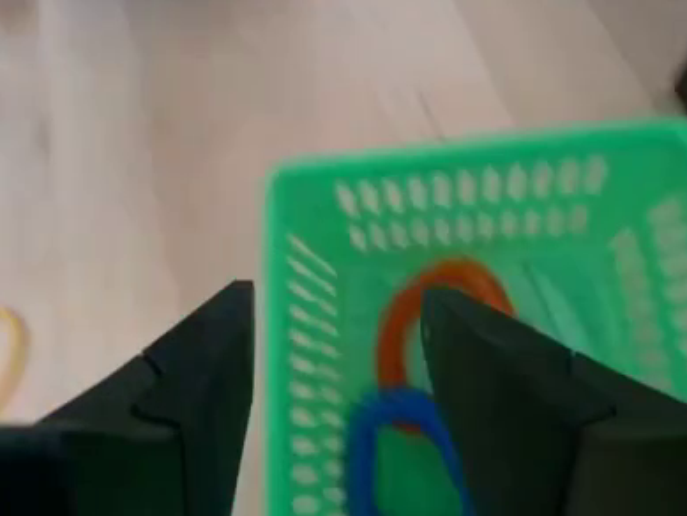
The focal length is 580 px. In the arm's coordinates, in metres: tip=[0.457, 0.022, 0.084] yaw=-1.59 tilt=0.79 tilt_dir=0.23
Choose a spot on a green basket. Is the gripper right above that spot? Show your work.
Green basket: at (647, 202)
Spot straight below the gripper: (388, 365)
Error right in the picture ≈ 0.076 m
Error up in the picture ≈ 0.037 m
Picture right, in the arm's axes = (cos(yaw), sin(yaw)) = (cos(-1.59), sin(-1.59)) = (-0.019, -1.000)
Picture up, in the arm's axes = (-sin(yaw), cos(yaw)) = (1.000, -0.019)
Move = error right * picture right + error up * picture up = 0.076 * (-0.019, -1.000) + 0.037 * (1.000, -0.019) = (0.036, -0.077) m
New position = tip + move = (0.457, 0.022) + (0.036, -0.077) = (0.493, -0.055) m
Distance to move = sqrt(0.036^2 + (-0.077)^2) = 0.085 m
Lined up (within 0.02 m)? 0.085 >= 0.02, so no
